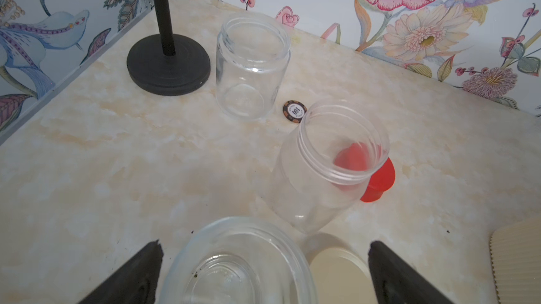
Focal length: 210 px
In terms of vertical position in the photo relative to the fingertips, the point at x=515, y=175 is further up.
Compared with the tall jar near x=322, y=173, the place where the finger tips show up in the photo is lower.
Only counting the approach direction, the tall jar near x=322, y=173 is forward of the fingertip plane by 0.049 meters.
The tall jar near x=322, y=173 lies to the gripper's right.
